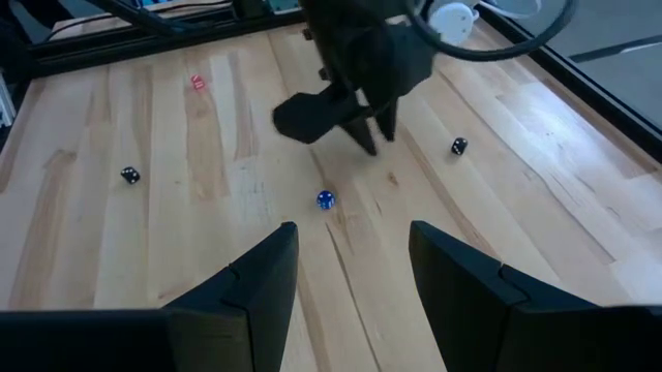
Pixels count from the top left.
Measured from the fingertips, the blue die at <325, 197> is 9 in away.
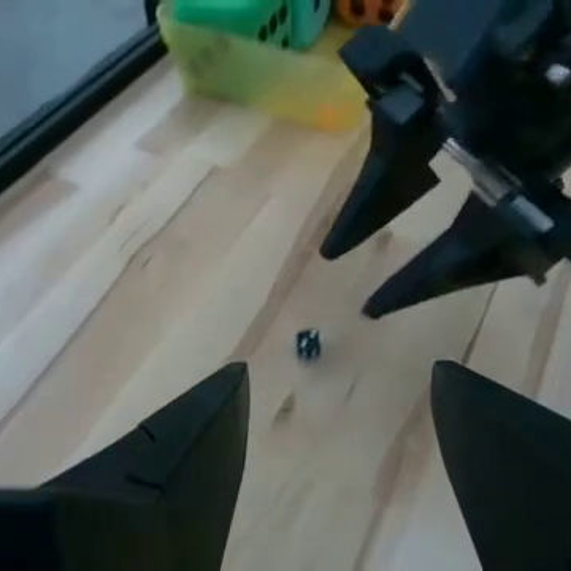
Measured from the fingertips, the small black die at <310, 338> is 8 in away.
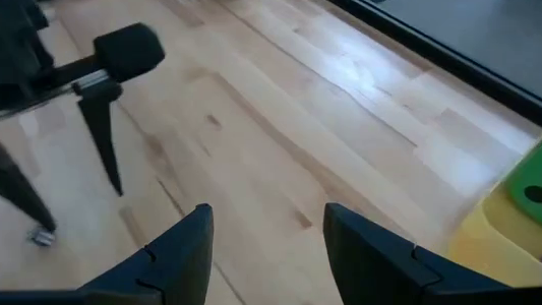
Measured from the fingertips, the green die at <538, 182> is 11 in away.
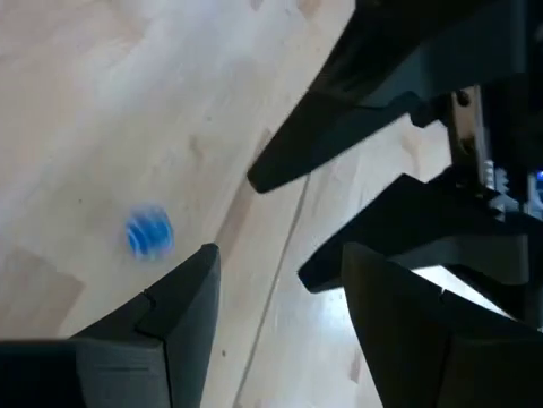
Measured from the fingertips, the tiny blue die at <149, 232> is 3 in away.
